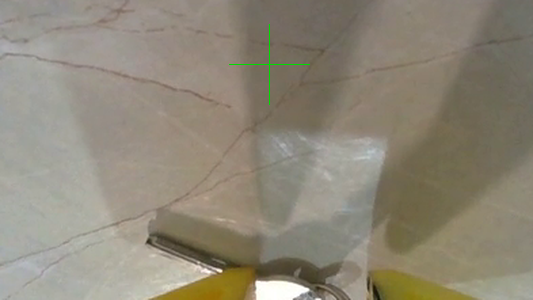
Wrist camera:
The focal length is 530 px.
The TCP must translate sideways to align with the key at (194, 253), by 0.02 m to the left.
